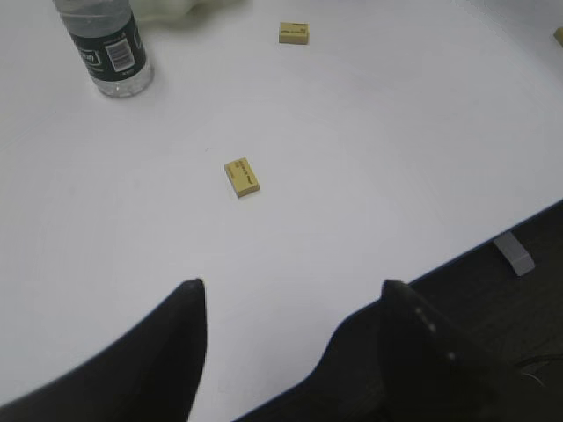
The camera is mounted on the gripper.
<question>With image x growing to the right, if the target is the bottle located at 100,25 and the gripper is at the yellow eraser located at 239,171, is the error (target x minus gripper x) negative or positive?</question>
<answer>negative</answer>
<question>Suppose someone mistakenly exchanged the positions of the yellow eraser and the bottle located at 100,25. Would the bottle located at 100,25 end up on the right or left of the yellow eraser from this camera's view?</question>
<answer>right</answer>
